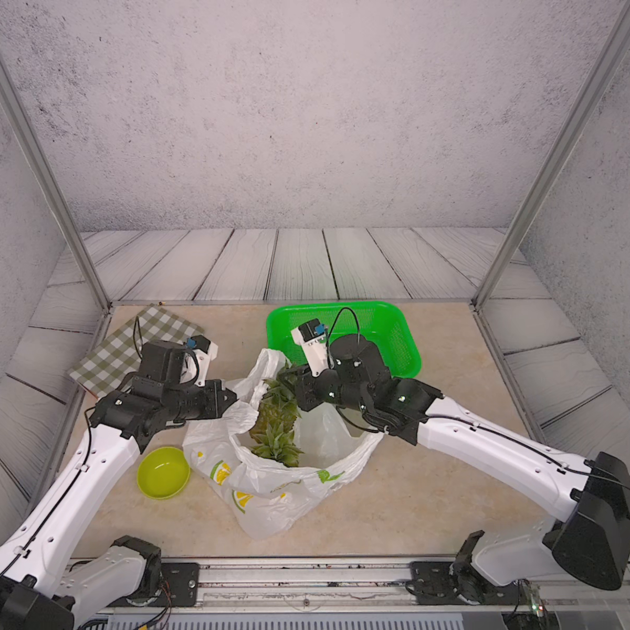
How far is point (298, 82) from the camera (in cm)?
82.0
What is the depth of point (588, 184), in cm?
84.5
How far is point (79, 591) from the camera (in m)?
0.488
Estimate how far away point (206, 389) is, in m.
0.673
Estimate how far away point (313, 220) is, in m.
1.068
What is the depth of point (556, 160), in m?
0.907
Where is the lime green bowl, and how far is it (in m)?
(164, 473), 0.863 m
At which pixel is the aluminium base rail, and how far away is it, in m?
(434, 582), 0.744 m
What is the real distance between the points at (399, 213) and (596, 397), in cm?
60.7
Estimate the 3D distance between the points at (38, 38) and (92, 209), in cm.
36.7
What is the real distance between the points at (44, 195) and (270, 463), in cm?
83.0
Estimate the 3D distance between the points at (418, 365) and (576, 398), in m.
0.339
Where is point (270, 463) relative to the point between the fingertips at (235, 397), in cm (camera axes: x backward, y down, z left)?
8.4, 9.9, -6.7
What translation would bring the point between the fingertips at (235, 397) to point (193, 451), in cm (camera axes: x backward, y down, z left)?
-3.9, 11.7, 8.9
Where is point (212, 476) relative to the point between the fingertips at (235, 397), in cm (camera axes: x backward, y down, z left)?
0.8, 15.1, 4.3
